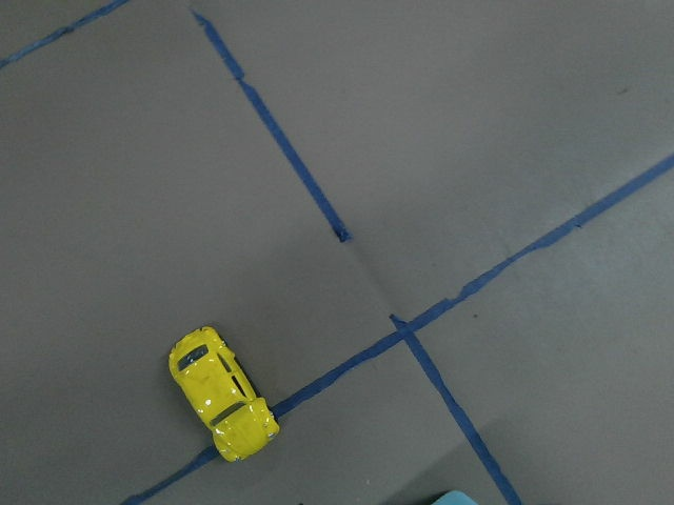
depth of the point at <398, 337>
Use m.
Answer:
about 0.409 m
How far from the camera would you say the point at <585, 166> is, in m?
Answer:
about 0.436 m
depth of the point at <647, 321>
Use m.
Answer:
about 0.415 m
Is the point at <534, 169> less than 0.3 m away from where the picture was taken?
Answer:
no
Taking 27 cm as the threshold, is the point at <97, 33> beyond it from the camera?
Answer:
yes
